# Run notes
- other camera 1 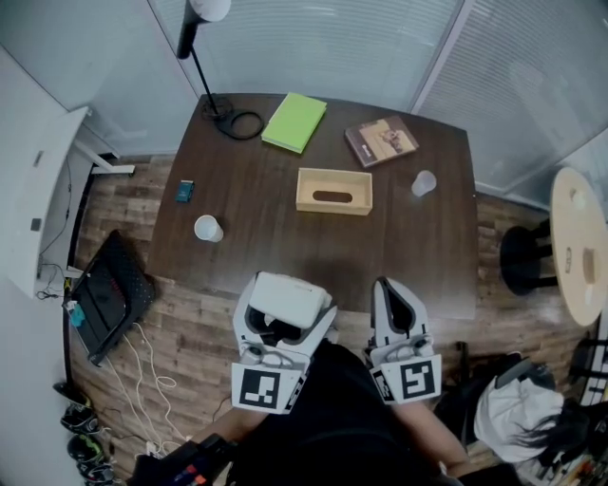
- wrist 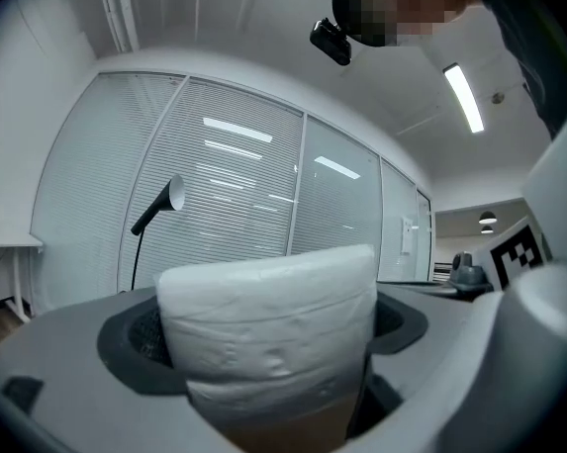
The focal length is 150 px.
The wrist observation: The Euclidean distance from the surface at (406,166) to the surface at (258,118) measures 2.271 m.
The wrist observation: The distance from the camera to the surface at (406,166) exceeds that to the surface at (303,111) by 0.739 m.
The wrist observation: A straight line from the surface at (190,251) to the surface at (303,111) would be 1.428 m long.
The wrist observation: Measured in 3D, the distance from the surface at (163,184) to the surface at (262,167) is 0.646 m.
